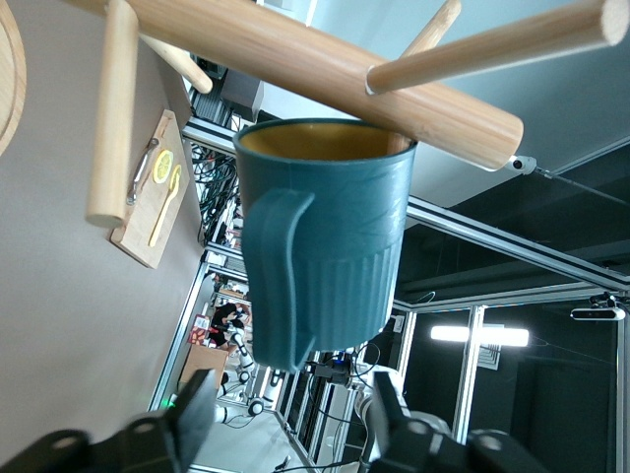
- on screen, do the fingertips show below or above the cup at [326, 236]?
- below
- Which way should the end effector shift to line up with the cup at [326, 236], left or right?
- right
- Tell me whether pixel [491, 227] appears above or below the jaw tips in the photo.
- above
